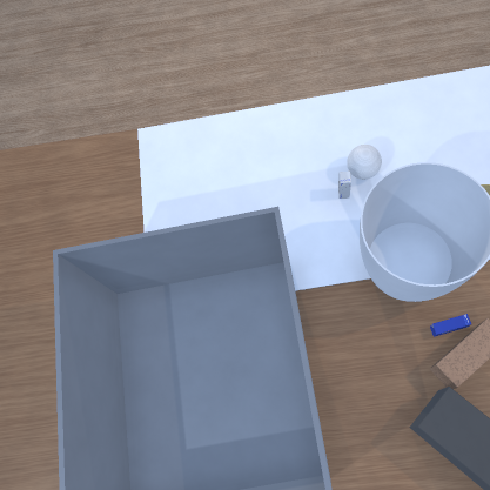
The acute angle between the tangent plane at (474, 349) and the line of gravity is 90 degrees.
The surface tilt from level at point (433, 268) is 0 degrees.
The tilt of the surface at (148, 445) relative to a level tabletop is 0 degrees.
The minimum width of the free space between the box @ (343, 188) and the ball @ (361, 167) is 11 millimetres.
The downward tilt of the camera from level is 67 degrees.
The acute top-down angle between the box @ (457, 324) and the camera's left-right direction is 14 degrees.
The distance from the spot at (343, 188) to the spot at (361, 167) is 44 millimetres.
